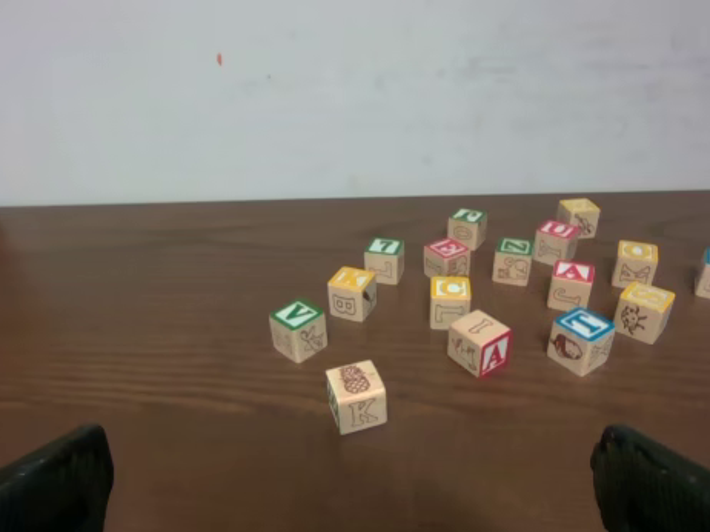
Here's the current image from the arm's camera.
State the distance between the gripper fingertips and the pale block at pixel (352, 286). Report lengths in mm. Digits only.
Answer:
297
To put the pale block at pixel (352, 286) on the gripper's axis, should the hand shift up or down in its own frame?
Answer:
down
